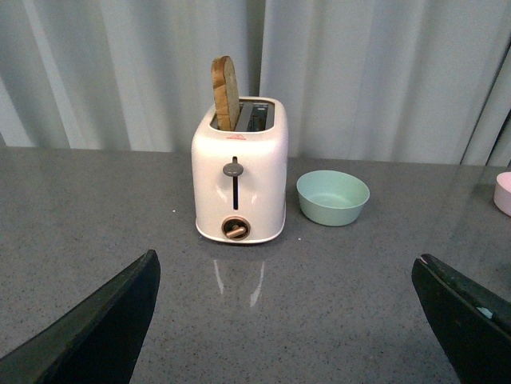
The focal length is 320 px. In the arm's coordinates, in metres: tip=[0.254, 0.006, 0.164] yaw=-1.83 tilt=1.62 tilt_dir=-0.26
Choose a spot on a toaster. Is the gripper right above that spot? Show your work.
Toaster: pixel (239, 180)
Spot straight below the gripper: below the picture
Gap right in the picture ≈ -0.023 m
Gap up in the picture ≈ 0.278 m
Picture right, in the arm's axes = (cos(yaw), sin(yaw)) = (cos(-1.83), sin(-1.83)) = (-0.256, -0.967)
Picture up, in the arm's axes = (-sin(yaw), cos(yaw)) = (0.967, -0.256)
Move = gap right × picture right + gap up × picture up = -0.023 × (-0.256, -0.967) + 0.278 × (0.967, -0.256) = (0.275, -0.049) m
Goal = tip + move = (0.254, 0.006) + (0.275, -0.049) = (0.529, -0.043) m
Distance to move = √(0.275² + (-0.049)²) = 0.279 m
Lined up (within 0.02 m)? 0.279 ≥ 0.02, so no
